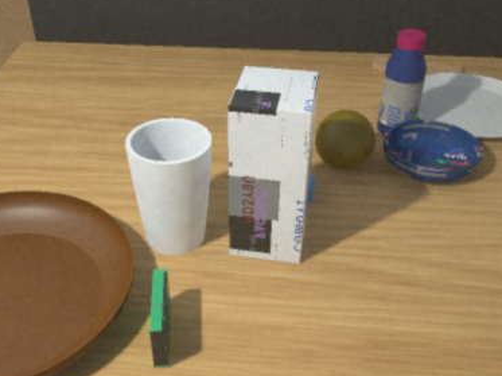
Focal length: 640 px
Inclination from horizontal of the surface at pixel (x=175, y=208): 85 degrees
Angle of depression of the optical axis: 36 degrees
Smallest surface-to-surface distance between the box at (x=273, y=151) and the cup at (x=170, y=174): 0.8 inches
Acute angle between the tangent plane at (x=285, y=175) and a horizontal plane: 90 degrees
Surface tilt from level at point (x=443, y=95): 0 degrees
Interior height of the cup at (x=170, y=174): 4.2 inches
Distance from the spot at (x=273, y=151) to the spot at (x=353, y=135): 7.0 inches
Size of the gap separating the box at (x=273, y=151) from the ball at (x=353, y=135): 2.8 inches
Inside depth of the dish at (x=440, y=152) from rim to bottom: 0.9 inches
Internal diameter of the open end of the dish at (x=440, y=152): 3.9 inches
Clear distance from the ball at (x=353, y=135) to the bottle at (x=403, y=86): 2.2 inches
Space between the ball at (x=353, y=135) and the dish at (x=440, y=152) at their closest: 0.5 inches
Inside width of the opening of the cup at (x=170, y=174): 2.7 inches
